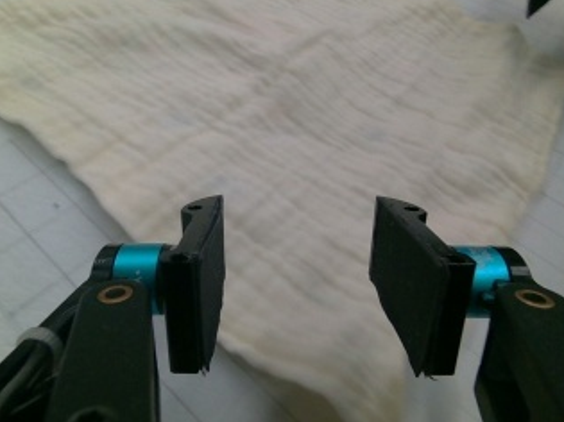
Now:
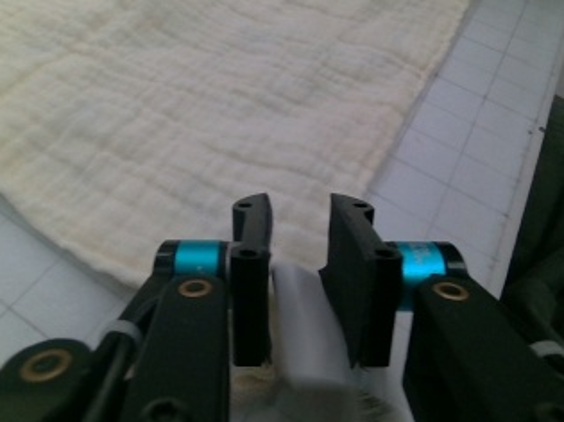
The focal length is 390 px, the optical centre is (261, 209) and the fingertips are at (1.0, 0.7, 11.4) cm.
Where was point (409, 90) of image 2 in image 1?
[513, 211]
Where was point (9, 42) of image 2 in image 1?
[159, 112]
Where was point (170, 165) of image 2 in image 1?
[295, 255]
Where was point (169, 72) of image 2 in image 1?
[296, 161]
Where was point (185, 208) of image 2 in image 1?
[307, 301]
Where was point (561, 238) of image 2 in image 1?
out of view
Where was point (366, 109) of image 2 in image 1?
[474, 226]
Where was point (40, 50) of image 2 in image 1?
[184, 124]
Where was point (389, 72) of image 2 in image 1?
[495, 189]
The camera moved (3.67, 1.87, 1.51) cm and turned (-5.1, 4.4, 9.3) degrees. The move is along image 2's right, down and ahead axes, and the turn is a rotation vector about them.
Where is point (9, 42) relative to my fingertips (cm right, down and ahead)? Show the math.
Match in image 1: (159, 112)
Lens distortion: small
Corrected for the turn = (159, 112) rotated by (5.1, -4.4, -9.3) degrees = (105, 93)
Shift in x = 105 - 9 = 96 px
Pixels from centre = 105 - 261 = -156 px
Depth = (focal length * move right - pixels from centre * move ahead) / shift = (390 * 3.67 - (-156) * 1.51) / 96 = (1431.3 - (-235.56)) / 96 = 1666.86 / 96 = 17.4 cm
Right of the camera ≈ -11.4 cm
Down from the camera ≈ -7.6 cm
Offset = (right, down, depth) - fingertips = (-11.4, -7.6, 17.4) - (1.0, 0.7, 11.4) = (-12.4, -8.3, 6.0) cm
Is that point where the fingertips would close? no
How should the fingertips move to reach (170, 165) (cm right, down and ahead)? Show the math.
Match in image 1: (295, 255)
Lens distortion: small
Corrected for the turn = (295, 255) rotated by (5.1, -4.4, -9.3) degrees = (269, 216)
Shift in x = 269 - 170 = 99 px
Pixels from centre = 269 - 261 = 8 px
Depth = (focal length * move right - pixels from centre * move ahead) / shift = (390 * 3.67 - 8 * 1.51) / 99 = (1431.3 - 12.08) / 99 = 1419.22 / 99 = 14.3 cm
Right of the camera = (x - centre x) * depth / focal length = (170 - 261) * 14.3 / 390 = -3.3 cm
Down from the camera = (y - centre y) * depth / focal length = (165 - 209) * 14.3 / 390 = -1.6 cm
Offset = (right, down, depth) - fingertips = (-3.3, -1.6, 14.3) - (1.0, 0.7, 11.4) = (-4.3, -2.3, 2.9) cm
Is that point where the fingertips would close? no
